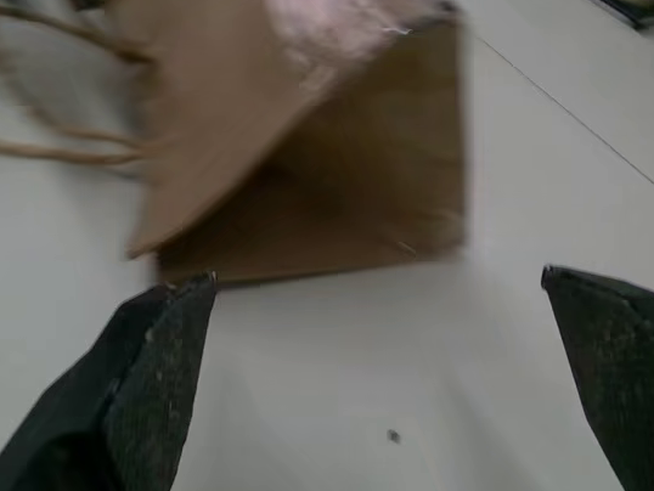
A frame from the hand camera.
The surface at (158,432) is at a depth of 7 cm.
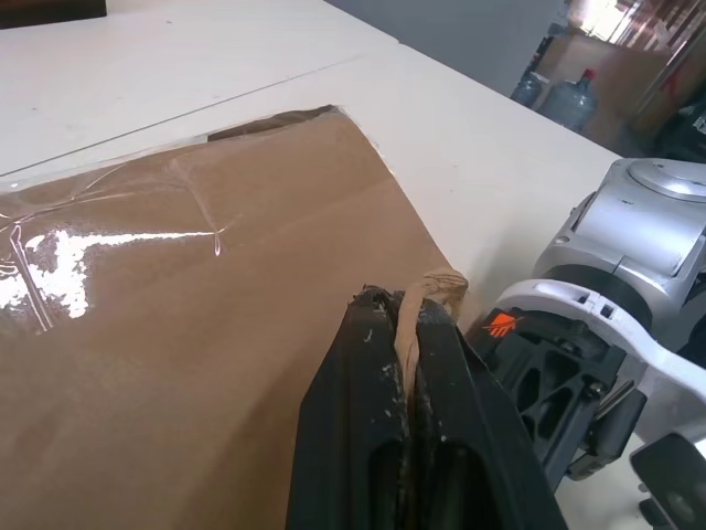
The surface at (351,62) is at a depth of 51 cm.
